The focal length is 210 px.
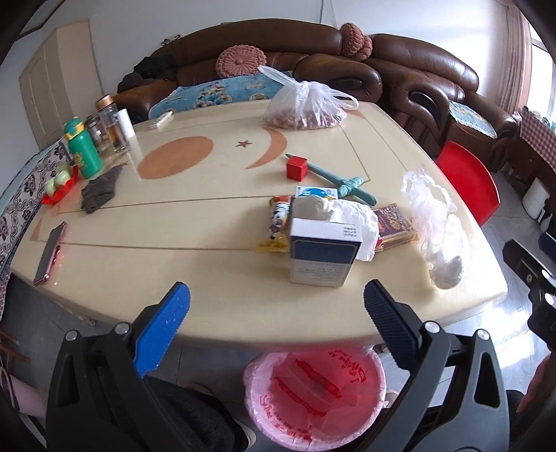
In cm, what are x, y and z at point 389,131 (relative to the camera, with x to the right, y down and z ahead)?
(31.5, -26.0, 50.5)

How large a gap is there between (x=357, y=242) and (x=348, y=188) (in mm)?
171

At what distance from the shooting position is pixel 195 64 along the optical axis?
127.4 cm

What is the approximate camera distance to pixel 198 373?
0.521 m

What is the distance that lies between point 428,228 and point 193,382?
0.729 metres

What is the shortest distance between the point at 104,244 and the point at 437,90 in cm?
166.7

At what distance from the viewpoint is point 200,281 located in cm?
24.3

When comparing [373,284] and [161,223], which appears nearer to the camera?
[373,284]

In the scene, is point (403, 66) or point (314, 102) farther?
point (403, 66)

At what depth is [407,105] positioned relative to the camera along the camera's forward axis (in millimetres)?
961

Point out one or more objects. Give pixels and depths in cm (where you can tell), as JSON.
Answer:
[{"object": "phone", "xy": [51, 252]}, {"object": "dark cloth", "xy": [100, 190], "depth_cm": 35.7}, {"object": "yellow snack wrapper", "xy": [278, 224], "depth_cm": 25.2}, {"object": "red printed box", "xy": [394, 224], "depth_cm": 25.8}, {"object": "teal toy", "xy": [344, 180], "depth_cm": 33.0}, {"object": "small milk box", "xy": [316, 192]}]

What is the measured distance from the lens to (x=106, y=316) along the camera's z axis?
0.205 m

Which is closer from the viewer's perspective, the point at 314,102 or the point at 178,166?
the point at 178,166

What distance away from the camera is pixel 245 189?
0.351 metres

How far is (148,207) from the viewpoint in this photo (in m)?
0.339

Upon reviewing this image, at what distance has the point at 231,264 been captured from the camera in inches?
10.14

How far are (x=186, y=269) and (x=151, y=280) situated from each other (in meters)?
0.054

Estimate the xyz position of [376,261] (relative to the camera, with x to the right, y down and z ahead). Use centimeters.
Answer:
(12.4, 4.8, 24.7)
